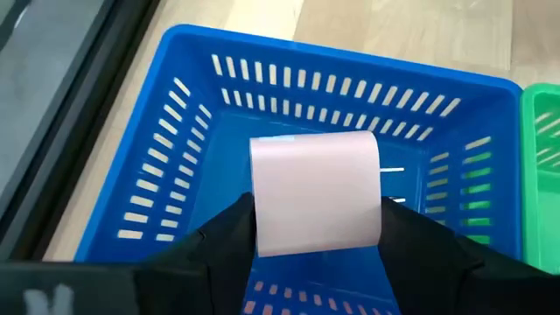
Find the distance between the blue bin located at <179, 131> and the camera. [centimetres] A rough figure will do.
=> approximately 13cm
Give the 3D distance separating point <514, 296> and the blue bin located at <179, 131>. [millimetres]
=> approximately 129mm
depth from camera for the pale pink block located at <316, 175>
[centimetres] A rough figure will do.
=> approximately 9cm
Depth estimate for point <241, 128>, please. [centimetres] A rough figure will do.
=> approximately 16cm
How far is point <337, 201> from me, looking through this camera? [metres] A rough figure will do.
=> approximately 0.09m
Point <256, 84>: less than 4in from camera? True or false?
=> false
